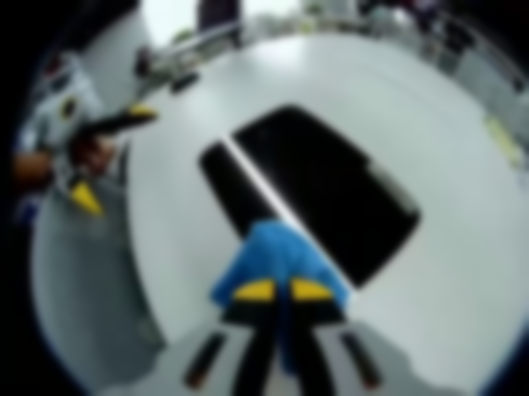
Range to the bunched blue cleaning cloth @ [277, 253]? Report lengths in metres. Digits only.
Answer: 0.12
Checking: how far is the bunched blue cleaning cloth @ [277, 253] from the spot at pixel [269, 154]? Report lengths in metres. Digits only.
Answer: 0.12
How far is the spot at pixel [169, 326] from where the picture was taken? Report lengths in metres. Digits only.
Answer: 0.12
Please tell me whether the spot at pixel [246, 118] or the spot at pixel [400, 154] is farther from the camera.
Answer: spot at pixel [246, 118]
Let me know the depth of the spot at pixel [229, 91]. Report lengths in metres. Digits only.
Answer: 0.29
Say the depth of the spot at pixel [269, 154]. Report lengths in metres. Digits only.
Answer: 0.19
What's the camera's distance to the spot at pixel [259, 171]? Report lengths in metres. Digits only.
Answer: 0.18
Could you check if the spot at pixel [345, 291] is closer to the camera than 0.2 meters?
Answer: Yep.
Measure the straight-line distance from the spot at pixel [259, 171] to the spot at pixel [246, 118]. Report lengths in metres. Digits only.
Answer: 0.11
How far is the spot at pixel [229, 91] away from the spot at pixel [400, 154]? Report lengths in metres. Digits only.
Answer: 0.32
